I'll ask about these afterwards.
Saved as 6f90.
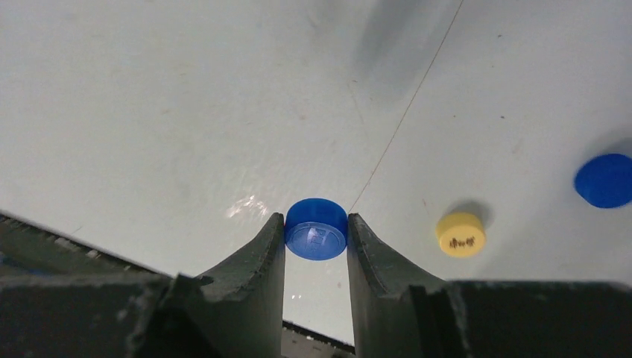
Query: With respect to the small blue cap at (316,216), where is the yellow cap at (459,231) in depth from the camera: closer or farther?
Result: farther
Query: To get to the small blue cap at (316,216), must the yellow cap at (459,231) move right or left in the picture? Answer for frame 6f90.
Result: left
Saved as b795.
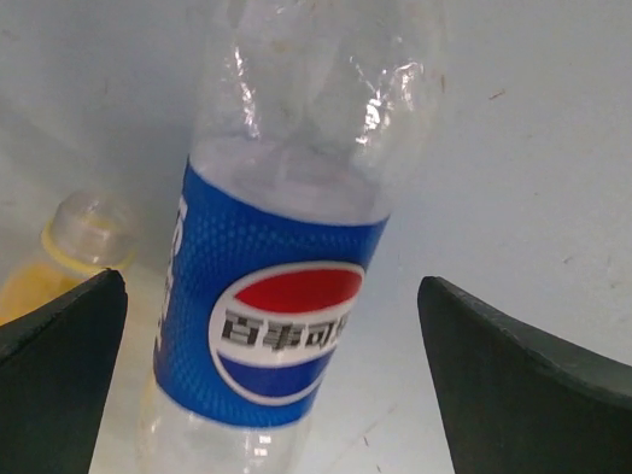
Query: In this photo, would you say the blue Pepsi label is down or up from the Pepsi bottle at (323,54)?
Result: down
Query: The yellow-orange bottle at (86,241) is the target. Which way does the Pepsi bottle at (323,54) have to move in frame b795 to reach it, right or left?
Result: left
